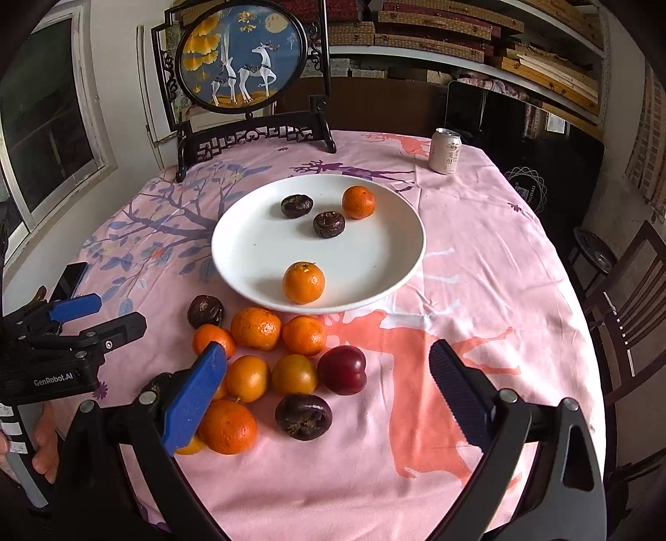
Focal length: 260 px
20 millimeters wide hole, the red plum pass or not
Write 1 for yes and 0 for no. 0
Estimate depth: the pink can. I need it in millimetres. Digits only. 433
Which is further into the scene, the red plum or the framed deer screen? framed deer screen
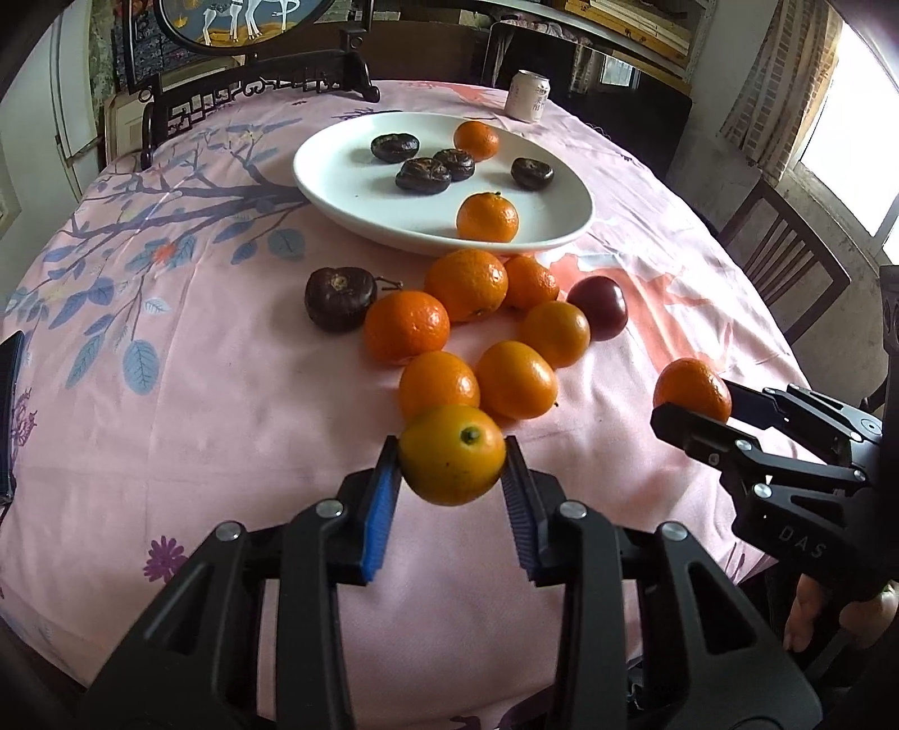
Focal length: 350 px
Estimate depth: the yellow-orange fruit located at [452, 460]. I need it in millimetres. Digits only. 96
Which is further into the scene, the white plate or the dark red plum? white plate
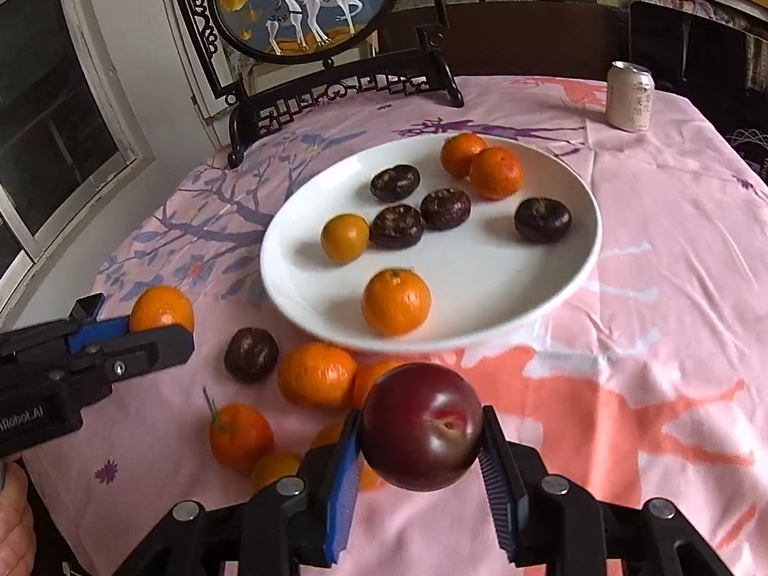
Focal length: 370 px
Estimate depth: the round tabletop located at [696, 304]. I need it in millimetres. Digits only. 200
Which is further into the scene, the dark red plum or the drink can? drink can
